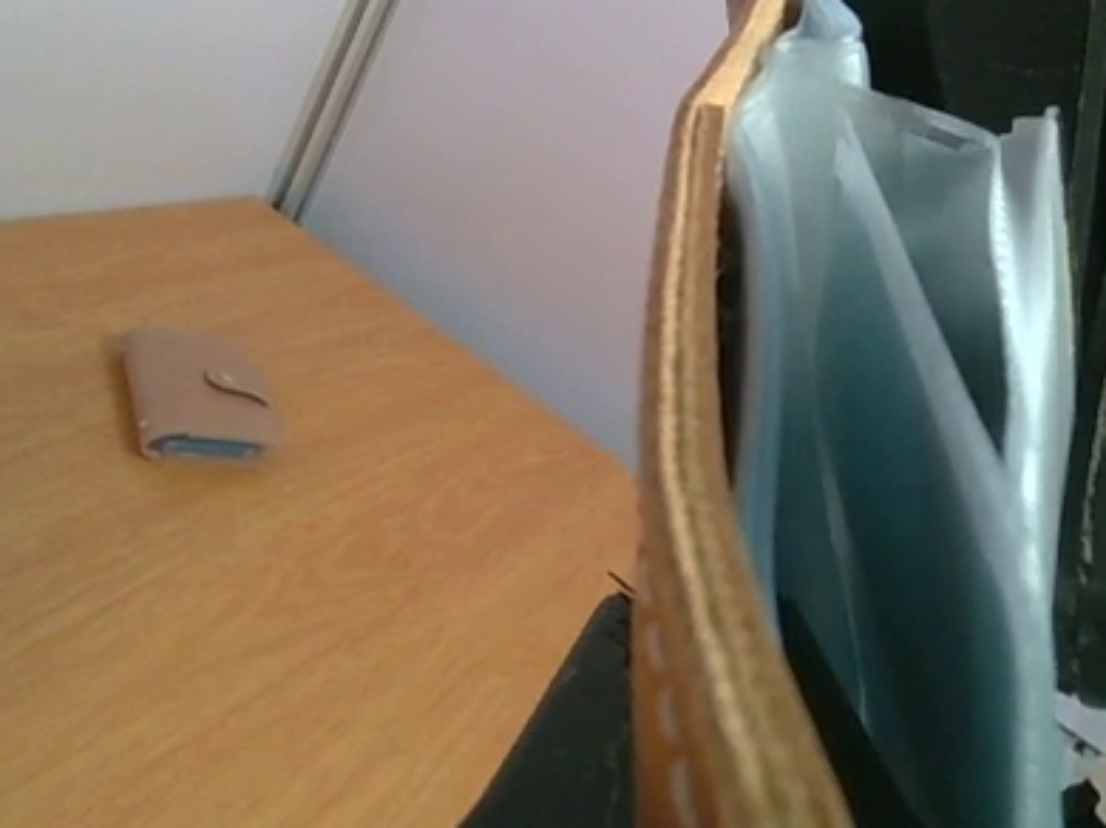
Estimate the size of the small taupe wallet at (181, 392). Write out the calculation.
Real size ≈ 7.7 cm
Edges: (131, 392), (267, 392)
Size in the image = 267 - 131 = 136 px
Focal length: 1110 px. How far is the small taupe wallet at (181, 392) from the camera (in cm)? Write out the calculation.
Distance = focal length * real size / size in the image = 1110 * 7.7 / 136 = 62.8 cm
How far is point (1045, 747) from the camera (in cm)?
6.9
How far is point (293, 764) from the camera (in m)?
0.489
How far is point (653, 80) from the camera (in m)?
0.872
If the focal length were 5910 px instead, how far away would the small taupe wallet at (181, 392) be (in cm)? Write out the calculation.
Distance = focal length * real size / size in the image = 5910 * 7.7 / 136 = 334.6 cm
